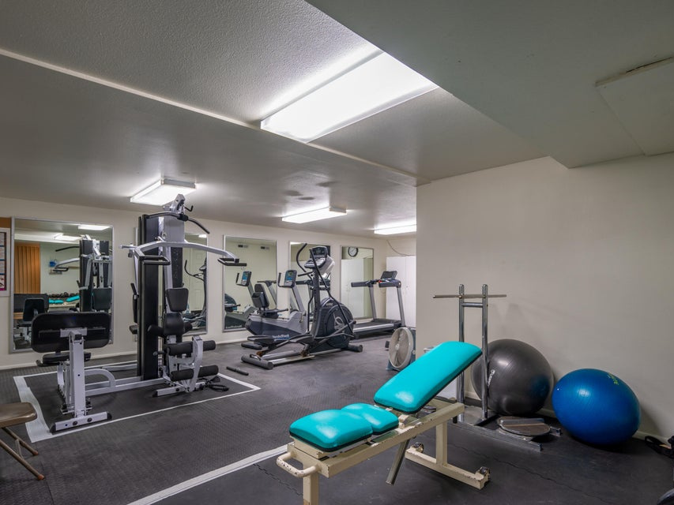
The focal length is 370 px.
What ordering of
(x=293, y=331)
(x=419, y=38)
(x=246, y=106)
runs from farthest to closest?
(x=293, y=331)
(x=246, y=106)
(x=419, y=38)

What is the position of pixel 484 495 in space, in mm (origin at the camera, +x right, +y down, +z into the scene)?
(811, 1337, 2057)

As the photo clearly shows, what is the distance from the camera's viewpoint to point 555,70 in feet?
5.34

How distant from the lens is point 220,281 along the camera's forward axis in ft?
21.6

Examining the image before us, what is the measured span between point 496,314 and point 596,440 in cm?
118

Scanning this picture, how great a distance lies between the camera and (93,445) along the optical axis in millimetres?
2614

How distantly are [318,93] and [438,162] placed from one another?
1.61 m

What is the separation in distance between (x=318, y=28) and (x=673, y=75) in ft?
5.05

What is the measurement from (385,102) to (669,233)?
225 centimetres

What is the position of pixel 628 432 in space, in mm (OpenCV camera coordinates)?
(1910, 1180, 2475)

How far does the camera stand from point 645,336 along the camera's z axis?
271 centimetres

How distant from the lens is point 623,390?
8.27ft

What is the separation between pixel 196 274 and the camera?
638cm

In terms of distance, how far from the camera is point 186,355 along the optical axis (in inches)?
160

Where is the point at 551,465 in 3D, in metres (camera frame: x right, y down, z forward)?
(1.35, 1.35, 2.38)

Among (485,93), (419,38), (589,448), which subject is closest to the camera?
(419,38)

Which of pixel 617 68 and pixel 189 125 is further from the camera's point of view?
pixel 189 125

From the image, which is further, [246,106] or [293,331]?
[293,331]

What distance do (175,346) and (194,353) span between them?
21 cm

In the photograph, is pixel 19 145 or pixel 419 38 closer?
pixel 419 38

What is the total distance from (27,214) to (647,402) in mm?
6858

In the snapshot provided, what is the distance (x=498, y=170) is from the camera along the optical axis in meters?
3.47

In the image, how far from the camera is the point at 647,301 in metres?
2.71
